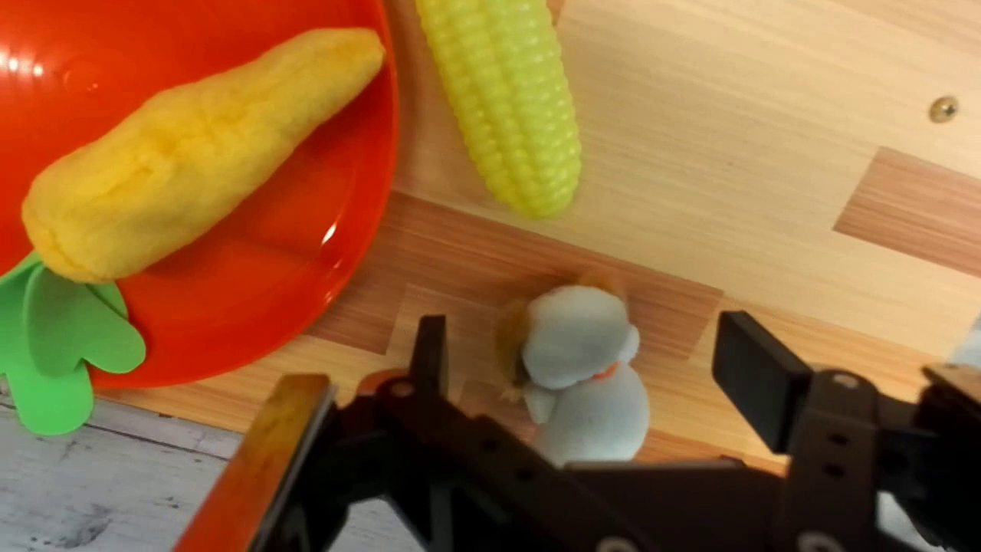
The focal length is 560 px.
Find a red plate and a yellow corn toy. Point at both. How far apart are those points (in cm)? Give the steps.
Red plate: pixel (307, 276), depth ≈ 18.7 cm
Yellow corn toy: pixel (513, 115), depth ≈ 14.9 cm
Difference in the image plane ≈ 7.9 cm
Depth difference = 18.7 - 14.9 = 3.8 cm
Distance = sqrt(difference in the image plane^2 + depth difference^2) = sqrt(7.9^2 + 3.8^2) = 8.8 cm
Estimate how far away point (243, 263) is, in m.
0.189
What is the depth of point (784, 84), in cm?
17.2
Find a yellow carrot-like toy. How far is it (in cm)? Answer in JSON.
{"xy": [184, 158], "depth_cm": 14.4}
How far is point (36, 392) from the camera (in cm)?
17.8
